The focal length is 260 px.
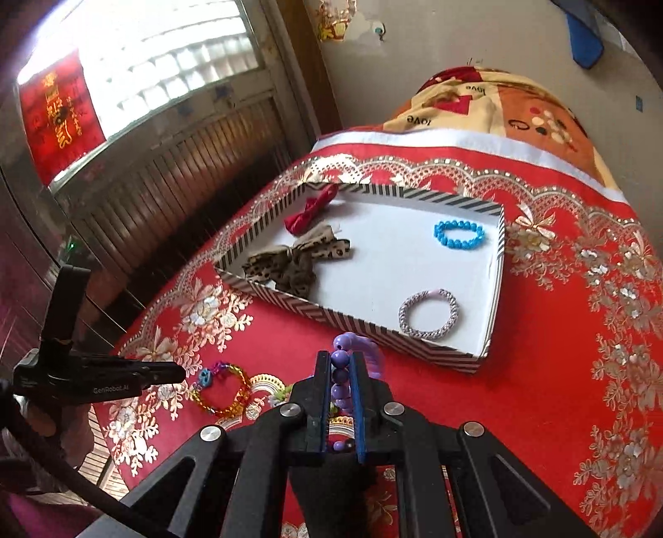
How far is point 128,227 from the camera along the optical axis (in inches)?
16.12

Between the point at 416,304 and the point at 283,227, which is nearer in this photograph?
the point at 416,304

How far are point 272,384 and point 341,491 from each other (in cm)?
12.9

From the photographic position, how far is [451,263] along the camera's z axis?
0.895 feet

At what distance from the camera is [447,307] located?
232 mm

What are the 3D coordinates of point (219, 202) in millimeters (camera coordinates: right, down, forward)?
(-284, -174, 602)

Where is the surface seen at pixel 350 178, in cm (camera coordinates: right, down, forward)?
(3.4, -17.1, 46.0)

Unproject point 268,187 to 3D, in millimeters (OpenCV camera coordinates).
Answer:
(-141, -187, 551)

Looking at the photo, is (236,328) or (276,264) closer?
(236,328)

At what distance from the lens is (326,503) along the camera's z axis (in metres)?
0.11

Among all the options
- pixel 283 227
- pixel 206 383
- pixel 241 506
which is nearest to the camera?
pixel 241 506

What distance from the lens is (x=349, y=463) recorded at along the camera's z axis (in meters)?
0.13

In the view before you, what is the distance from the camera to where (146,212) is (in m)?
0.44

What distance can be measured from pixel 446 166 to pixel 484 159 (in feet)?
0.24

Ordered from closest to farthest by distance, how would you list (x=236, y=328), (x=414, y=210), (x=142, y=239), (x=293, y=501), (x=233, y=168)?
(x=293, y=501), (x=236, y=328), (x=414, y=210), (x=142, y=239), (x=233, y=168)

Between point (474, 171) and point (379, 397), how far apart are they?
0.41m

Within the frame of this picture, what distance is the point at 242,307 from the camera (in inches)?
12.11

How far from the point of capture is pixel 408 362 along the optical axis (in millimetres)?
207

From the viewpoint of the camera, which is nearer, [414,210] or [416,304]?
[416,304]

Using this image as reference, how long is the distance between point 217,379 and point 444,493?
0.864ft

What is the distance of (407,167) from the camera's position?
16.31 inches

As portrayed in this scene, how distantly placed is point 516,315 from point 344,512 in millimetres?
231

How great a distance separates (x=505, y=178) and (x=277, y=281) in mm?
385
